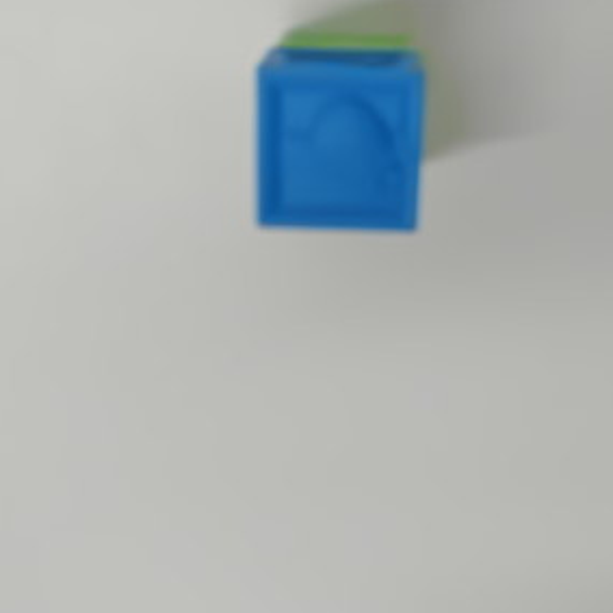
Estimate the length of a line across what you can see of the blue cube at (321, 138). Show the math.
Real size ~ 5.3 cm
Edge pixels: (258, 137), (420, 140)
Size in pixels = sqrt((420 - 258)**2 + (140 - 137)**2) = 162 px
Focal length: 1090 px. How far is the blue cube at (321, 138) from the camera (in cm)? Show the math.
Depth = focal length * real size / size in pixels = 1090 * 5.3 / 162 = 35.7 cm
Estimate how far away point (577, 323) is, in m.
0.48
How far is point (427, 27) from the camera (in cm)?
44.8
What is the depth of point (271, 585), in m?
0.53
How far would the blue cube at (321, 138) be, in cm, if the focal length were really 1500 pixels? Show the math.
Depth = focal length * real size / size in pixels = 1500 * 5.3 / 162 = 49.1 cm
